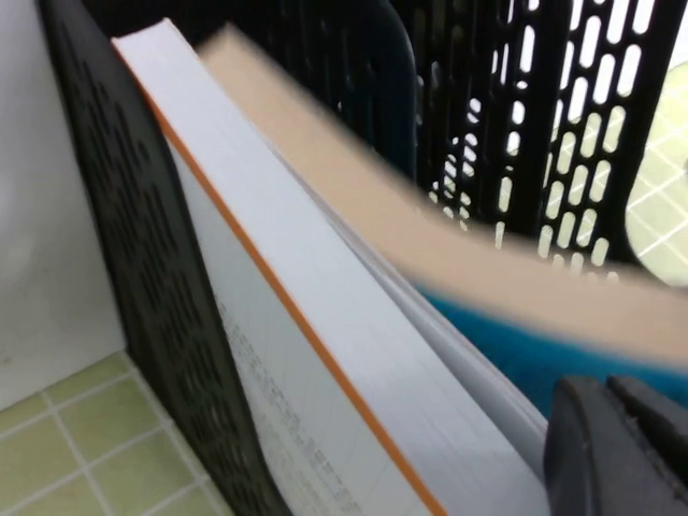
Query: Please tell me whether the spot at [651, 410] or the spot at [37, 291] is farther from the camera. Tell me briefly.
Result: The spot at [37, 291] lies farther out.
Query: Can you estimate how far the spot at [510, 105] is from the spot at [37, 291]? Tell me briefly.
Result: It's about 26.7 centimeters.
Query: The spot at [486, 66] is how far from the camera? Tell me briefly.
Result: It's about 35.0 centimeters away.
Query: Give me the depth of the spot at [161, 448]. Tell me briefly.
Result: Looks like 39.7 centimeters.
Query: depth of the spot at [520, 230]
Tell me briefly.
Result: The camera is 39.4 centimeters from the spot at [520, 230].
